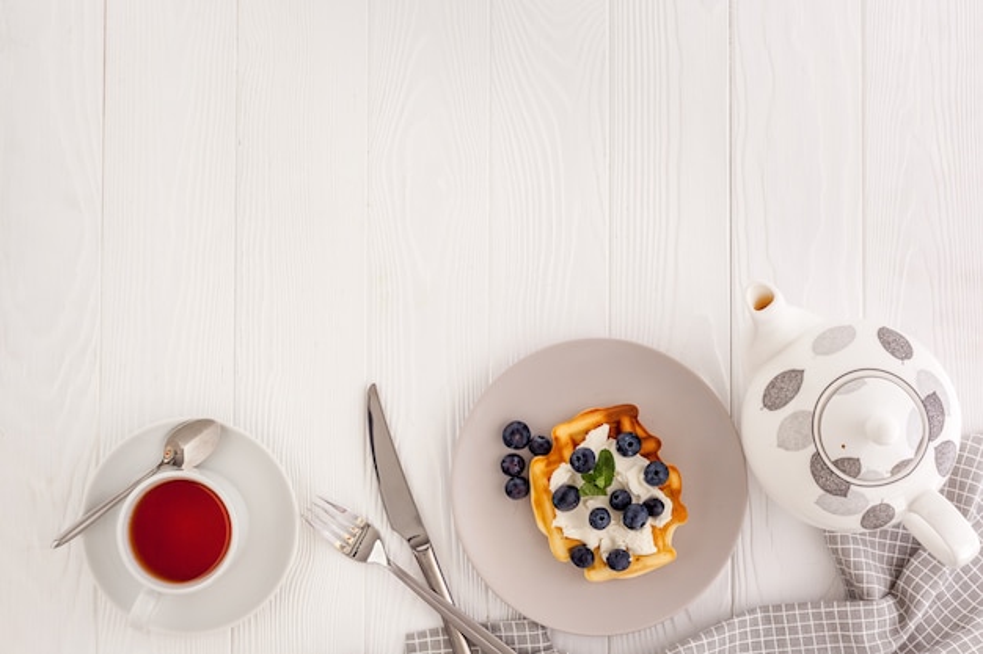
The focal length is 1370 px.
- the gray ceramic plate at column 558, row 402_width: 20.5 cm
- the white saucer at column 252, row 554_width: 14.5 cm
- the tea cup at column 178, row 537_width: 8.2 cm
- the belgian waffle at column 562, row 455_width: 11.4 cm
- dist the belgian waffle at column 562, row 455 to the tea cup at column 178, row 537: 26.4 cm
